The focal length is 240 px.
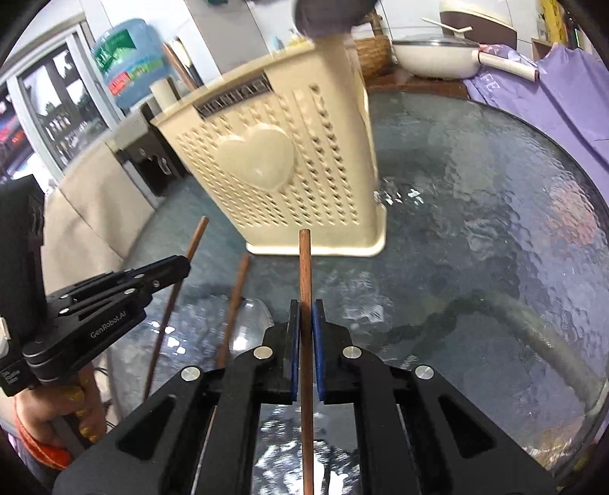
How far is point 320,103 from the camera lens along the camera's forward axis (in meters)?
0.10

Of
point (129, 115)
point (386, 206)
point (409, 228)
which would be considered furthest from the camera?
point (129, 115)

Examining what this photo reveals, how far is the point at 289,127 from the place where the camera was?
0.371 feet

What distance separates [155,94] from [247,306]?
2.748 feet

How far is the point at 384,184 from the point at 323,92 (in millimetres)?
166

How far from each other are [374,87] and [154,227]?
0.63m

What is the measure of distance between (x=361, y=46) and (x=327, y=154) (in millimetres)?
655

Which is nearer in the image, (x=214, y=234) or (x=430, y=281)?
(x=430, y=281)

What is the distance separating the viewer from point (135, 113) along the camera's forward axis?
56.5 cm

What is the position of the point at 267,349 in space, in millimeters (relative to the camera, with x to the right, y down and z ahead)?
(-13, 37, 79)

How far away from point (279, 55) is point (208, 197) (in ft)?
1.05

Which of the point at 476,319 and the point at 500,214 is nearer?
the point at 476,319

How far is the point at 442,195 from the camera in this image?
201 millimetres

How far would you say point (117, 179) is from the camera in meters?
0.79

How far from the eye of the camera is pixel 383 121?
0.35 m

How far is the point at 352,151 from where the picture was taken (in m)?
0.12

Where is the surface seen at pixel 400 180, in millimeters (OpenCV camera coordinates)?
(105, -72, 235)

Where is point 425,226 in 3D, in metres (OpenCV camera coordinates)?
(0.106, -0.018, 0.186)

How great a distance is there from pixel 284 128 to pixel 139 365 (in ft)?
0.88

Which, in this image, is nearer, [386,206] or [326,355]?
[326,355]

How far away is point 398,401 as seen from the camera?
0.203 ft

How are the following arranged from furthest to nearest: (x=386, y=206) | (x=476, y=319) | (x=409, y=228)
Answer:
(x=386, y=206) → (x=409, y=228) → (x=476, y=319)

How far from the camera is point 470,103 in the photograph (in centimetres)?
32.5
